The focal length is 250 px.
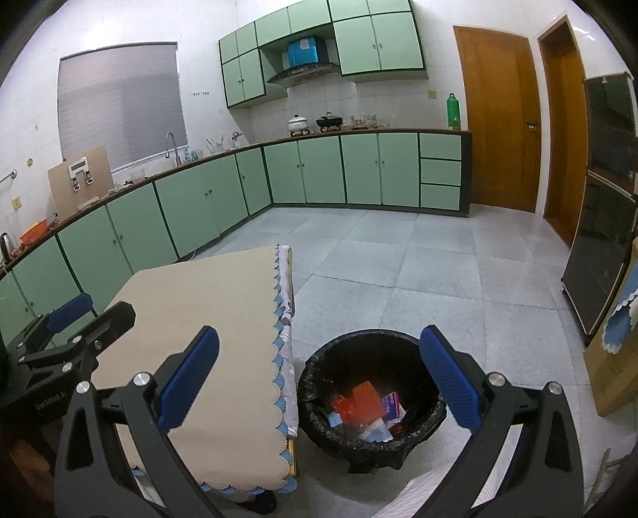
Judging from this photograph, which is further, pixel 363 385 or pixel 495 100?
pixel 495 100

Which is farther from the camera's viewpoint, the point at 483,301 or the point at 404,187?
the point at 404,187

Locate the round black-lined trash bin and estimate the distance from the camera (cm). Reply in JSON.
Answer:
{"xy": [371, 403], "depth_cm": 59.3}

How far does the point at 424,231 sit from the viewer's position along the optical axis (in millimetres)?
1777

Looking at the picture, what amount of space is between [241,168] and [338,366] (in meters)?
2.22

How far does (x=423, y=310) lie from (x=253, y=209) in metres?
2.05

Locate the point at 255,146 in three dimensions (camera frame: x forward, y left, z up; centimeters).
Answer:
(239.2, 70.5, 125.3)

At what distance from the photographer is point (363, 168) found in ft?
7.00

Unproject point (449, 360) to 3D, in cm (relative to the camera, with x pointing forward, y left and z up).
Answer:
(8.4, -5.3, -4.1)

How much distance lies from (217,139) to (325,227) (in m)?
1.76

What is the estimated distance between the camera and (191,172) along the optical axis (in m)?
1.76

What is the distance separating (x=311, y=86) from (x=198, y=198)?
184.2 centimetres

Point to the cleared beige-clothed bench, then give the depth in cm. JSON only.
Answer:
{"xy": [207, 319], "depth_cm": 43.7}

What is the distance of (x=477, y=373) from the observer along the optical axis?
7.2cm

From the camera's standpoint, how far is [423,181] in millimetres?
1940

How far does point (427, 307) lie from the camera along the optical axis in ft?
3.57

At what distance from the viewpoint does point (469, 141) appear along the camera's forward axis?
156.1 centimetres

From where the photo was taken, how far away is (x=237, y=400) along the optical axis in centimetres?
28.2
